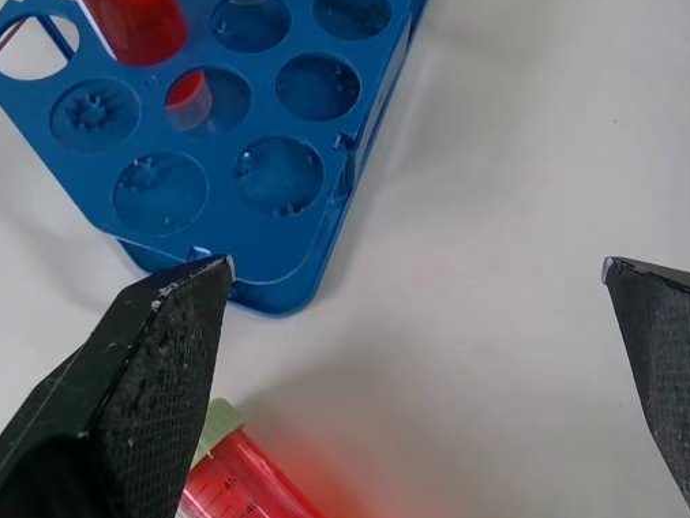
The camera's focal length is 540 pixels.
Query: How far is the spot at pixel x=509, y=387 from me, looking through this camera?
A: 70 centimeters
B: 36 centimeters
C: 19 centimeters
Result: C
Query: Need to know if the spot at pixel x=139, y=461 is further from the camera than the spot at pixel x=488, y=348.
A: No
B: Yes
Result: A
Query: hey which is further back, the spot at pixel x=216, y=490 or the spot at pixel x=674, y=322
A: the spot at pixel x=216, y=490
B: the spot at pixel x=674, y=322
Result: A
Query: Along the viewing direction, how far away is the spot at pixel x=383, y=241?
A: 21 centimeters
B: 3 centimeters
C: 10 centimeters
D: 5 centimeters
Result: A
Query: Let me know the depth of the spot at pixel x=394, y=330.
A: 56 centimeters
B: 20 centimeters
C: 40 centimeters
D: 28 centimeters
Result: B
